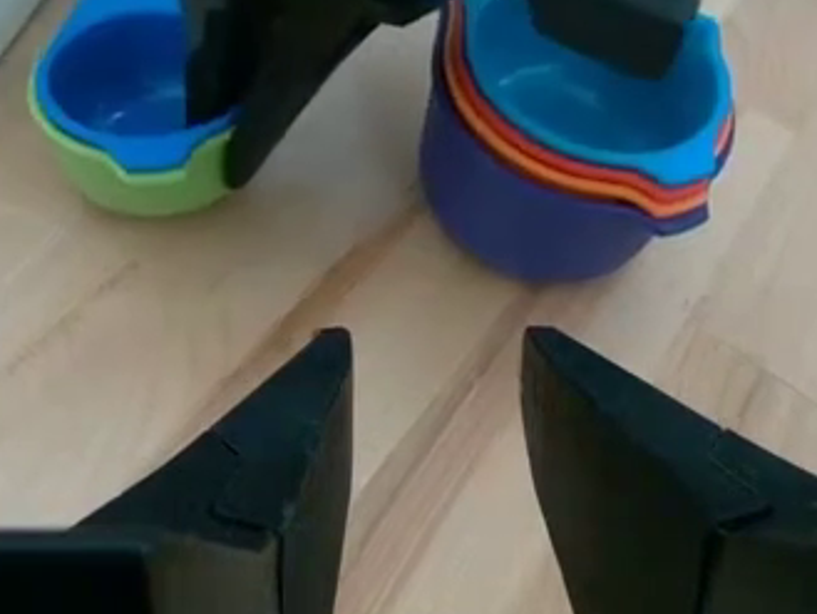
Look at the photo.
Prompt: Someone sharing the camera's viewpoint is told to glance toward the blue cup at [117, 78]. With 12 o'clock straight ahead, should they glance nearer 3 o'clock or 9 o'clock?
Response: 9 o'clock.

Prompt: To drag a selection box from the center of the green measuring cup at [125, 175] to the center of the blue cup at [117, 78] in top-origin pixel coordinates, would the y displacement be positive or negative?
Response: Negative.

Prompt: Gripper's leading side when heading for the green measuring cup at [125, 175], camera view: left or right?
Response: Left.

